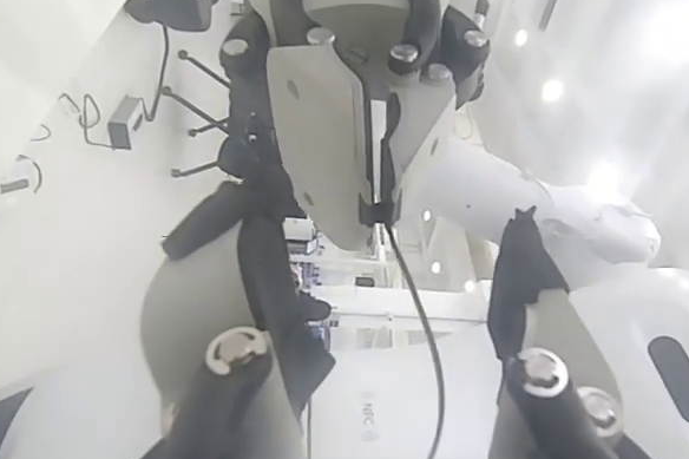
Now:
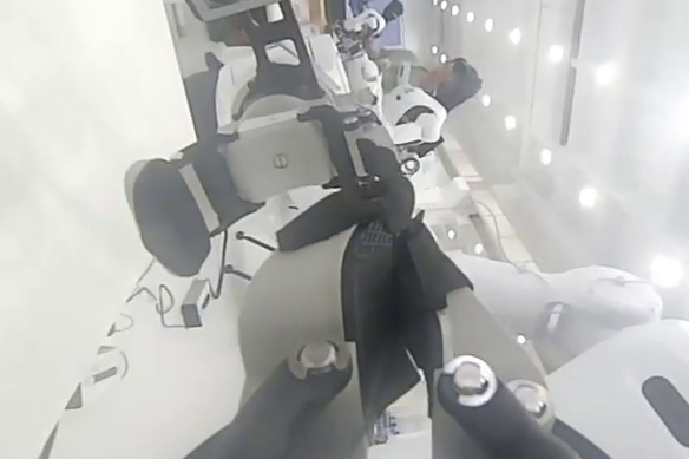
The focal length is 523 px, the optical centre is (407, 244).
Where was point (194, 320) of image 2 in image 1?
[122, 141]
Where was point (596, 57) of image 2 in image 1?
out of view
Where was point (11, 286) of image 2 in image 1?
out of view
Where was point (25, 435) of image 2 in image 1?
out of view
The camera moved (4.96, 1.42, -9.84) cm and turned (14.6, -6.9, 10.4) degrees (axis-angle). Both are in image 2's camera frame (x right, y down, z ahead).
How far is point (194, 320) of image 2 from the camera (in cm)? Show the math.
Match in image 1: (122, 141)
Lens distortion: small
With the camera's turn undone = (122, 141) rotated by (-14.6, 6.9, -10.4) degrees = (199, 321)
Disparity in x = 199 - 194 = 5 px, too small to triangulate
Depth by eye ~ 248.4 cm
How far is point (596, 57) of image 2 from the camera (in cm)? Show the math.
Match in image 1: out of view, so can't triangulate
Depth by eye ~ 565.5 cm
